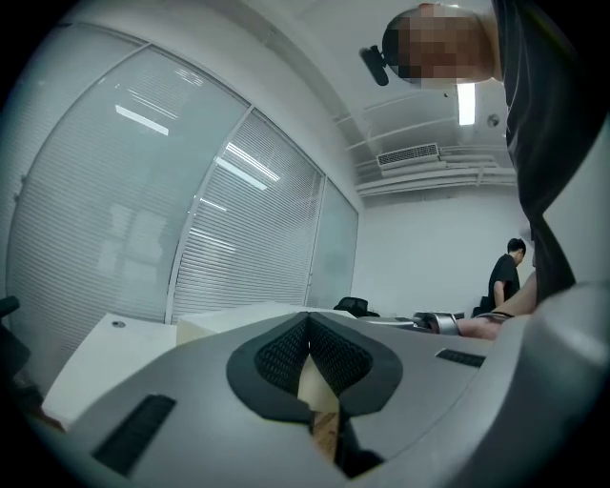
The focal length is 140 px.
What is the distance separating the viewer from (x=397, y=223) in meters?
2.00

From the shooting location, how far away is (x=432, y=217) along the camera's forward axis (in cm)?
174.8

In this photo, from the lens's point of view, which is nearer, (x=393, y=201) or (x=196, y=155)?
(x=196, y=155)

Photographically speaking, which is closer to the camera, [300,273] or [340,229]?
[300,273]

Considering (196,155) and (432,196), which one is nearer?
(196,155)

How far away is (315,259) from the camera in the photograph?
139.5 centimetres

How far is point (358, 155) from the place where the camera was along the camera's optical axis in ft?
7.22

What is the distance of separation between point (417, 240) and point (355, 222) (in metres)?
0.97

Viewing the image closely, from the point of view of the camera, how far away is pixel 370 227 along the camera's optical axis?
218.5 centimetres

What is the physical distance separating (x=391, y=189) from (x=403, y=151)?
1.915ft

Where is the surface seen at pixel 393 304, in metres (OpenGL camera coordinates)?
(1.177, -0.831, -1.694)

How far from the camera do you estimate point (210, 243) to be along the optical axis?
0.72m

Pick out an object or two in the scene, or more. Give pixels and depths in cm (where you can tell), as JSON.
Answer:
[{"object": "ceiling strip light", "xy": [464, 104]}, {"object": "air vent", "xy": [408, 154], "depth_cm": 145.9}]

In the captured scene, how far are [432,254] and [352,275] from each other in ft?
3.92

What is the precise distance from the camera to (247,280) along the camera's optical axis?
2.899ft

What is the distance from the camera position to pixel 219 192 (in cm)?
75.5

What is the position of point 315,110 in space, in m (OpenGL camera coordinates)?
(0.122, 1.697, -1.434)

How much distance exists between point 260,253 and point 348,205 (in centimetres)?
149.7
